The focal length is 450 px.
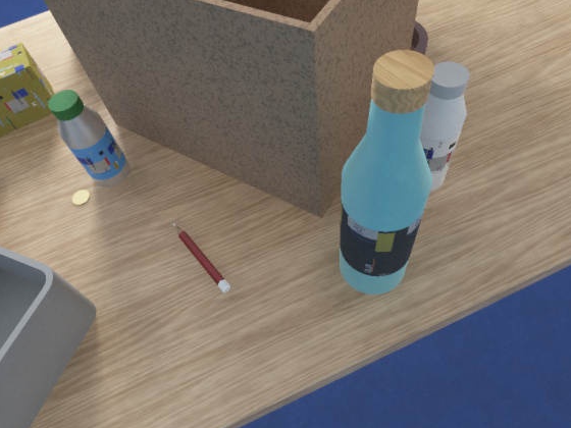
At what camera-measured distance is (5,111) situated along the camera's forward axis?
1.792 ft

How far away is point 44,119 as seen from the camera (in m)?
0.58

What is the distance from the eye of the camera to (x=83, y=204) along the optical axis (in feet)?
1.62

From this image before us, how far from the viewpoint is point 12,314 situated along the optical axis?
427 mm

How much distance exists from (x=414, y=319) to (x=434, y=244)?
0.08 m

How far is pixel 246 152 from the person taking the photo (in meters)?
0.43

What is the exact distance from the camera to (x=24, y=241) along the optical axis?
0.48 m

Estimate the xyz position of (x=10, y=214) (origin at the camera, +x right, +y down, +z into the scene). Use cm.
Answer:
(-31.9, 0.1, 49.7)

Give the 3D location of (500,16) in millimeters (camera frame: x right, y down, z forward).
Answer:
(280, -259, 597)

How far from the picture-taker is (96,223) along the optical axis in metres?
0.48

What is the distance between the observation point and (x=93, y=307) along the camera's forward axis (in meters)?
0.42

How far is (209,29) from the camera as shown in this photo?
0.32 metres

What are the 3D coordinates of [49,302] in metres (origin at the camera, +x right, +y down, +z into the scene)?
(-0.194, 0.072, 0.355)
